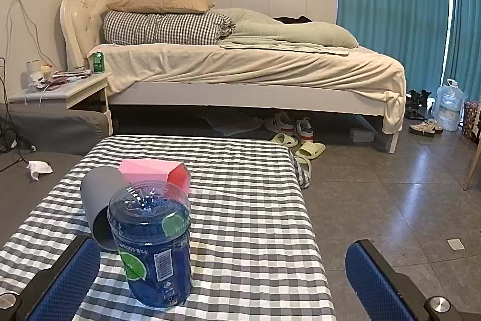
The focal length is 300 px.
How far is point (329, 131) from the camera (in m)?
2.011
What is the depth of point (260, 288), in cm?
28.1
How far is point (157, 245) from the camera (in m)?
0.220
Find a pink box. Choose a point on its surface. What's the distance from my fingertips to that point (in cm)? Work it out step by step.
Where the fingertips would meet: pixel (227, 235), depth ≈ 12.9 cm
Pink box: pixel (137, 170), depth ≈ 39.5 cm
Forward = object depth − fingertip depth = 39.5 − 12.9 = 26.6 cm
Right of the fingertips ≈ -12.1 cm
Down from the fingertips ≈ -1.4 cm
Distance = √(forward² + right² + down²) = √(26.6² + (-12.1)² + (-1.4)²) = 29.3 cm
